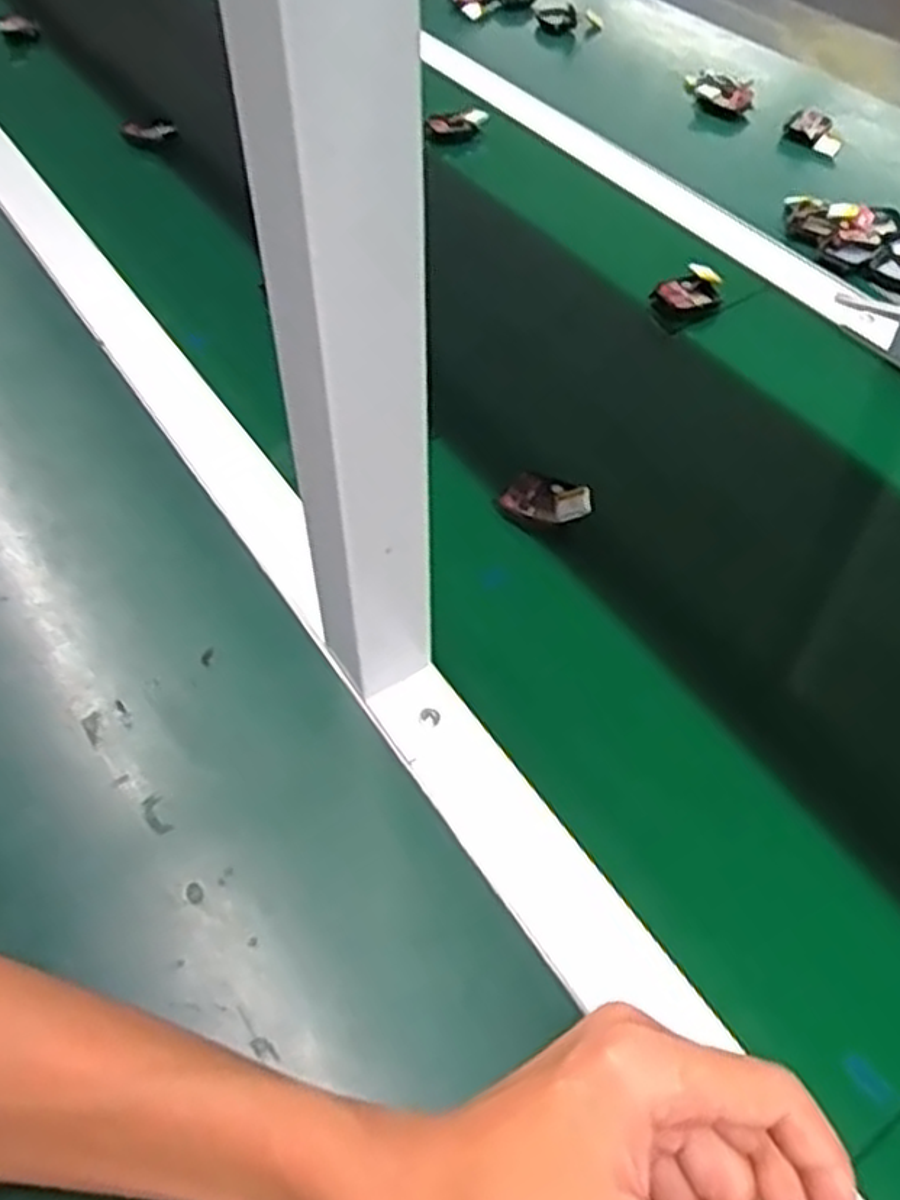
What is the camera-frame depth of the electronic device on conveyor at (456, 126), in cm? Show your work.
Opposite edges: (424, 131), (488, 120)
Actual size parallel to the image plane ~ 5.9 cm
Apparent size = sqrt((488 - 424)**2 + (131 - 120)**2) = 65 px
Focal length ~ 940 px
Distance = focal length * actual size / apparent size = 940 * 5.9 / 65 = 85.3 cm
